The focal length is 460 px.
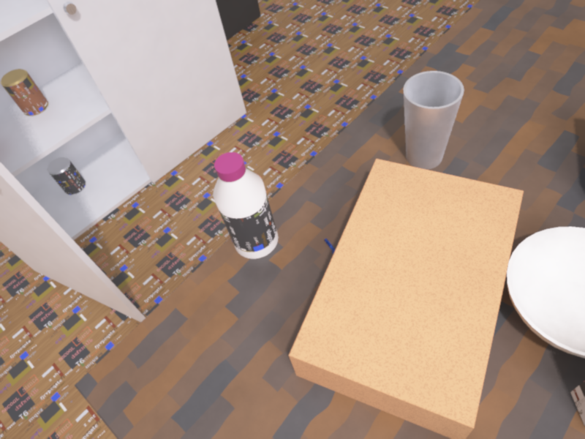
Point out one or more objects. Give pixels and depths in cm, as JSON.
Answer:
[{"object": "cup", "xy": [430, 121], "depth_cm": 53.5}, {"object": "bottle", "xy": [244, 207], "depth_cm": 48.7}, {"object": "box", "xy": [412, 297], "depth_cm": 44.4}]

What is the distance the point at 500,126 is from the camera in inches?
25.18

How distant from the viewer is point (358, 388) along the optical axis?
41.7 centimetres

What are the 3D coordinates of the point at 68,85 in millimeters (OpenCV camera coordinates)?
(-671, -401, 1381)

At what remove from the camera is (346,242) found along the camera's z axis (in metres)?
0.490

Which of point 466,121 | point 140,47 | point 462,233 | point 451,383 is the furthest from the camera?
point 140,47

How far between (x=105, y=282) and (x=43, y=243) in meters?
0.155

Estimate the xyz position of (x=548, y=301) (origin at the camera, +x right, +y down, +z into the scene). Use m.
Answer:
(0.267, 0.085, 0.482)

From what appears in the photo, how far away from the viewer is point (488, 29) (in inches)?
30.39

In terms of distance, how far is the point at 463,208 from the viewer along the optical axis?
1.626 ft

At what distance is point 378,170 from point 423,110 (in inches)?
3.28

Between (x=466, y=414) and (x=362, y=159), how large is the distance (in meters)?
0.358

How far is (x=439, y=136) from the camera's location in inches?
21.98

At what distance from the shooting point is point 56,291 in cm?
132.6

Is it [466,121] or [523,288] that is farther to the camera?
[466,121]

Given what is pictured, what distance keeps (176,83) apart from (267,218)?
1005mm

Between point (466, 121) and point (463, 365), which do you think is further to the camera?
point (466, 121)

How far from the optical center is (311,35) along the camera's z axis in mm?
1909
